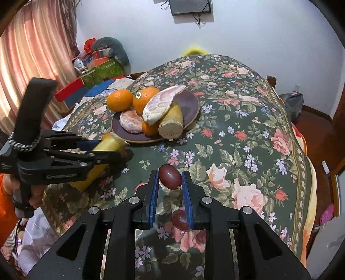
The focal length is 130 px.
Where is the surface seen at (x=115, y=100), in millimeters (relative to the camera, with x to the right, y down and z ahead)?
(-115, -91, 259)

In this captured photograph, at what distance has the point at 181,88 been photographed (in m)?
0.224

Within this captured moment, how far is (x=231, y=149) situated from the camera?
187mm

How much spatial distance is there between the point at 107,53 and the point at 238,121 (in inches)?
68.49

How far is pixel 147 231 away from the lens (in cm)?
12.2

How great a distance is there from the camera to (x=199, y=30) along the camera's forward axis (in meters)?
0.968

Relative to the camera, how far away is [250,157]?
0.176 m

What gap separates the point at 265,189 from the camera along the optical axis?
0.142 m

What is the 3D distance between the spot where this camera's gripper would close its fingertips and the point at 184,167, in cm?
5.2

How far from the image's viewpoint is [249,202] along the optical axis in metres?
0.137

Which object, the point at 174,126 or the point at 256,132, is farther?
the point at 256,132

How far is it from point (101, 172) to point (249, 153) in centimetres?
22.5

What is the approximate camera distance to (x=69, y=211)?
13.9 centimetres

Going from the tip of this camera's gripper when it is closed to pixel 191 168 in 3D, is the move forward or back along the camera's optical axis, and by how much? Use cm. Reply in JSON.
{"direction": "forward", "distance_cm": 4.4}

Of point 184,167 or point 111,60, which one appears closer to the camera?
point 184,167

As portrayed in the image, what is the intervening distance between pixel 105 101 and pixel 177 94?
275 millimetres

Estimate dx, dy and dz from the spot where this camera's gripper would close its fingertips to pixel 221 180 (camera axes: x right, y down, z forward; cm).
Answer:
(6.7, 1.3, 2.9)

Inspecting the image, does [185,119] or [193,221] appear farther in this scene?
[185,119]

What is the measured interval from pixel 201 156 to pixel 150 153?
8.0 cm

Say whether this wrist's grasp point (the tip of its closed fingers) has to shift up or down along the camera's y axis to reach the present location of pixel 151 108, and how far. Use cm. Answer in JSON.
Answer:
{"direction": "up", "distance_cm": 9.0}

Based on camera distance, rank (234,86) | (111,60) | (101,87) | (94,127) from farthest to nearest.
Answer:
1. (111,60)
2. (101,87)
3. (234,86)
4. (94,127)

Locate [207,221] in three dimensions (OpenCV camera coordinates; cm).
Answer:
(2.1, 4.3, 6.2)

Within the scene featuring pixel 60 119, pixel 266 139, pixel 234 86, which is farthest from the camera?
pixel 60 119

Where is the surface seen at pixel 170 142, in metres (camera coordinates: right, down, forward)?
(0.002, -0.001, 0.215)

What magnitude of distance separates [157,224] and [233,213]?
3.72 inches

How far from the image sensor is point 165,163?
0.190 meters

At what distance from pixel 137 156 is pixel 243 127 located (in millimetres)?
193
